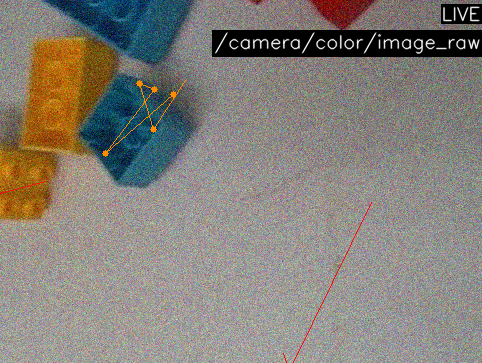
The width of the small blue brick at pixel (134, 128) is 3.8 centimeters.
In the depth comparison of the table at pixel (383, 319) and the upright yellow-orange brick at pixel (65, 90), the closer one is the table.
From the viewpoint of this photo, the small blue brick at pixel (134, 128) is 25.5 centimeters away.
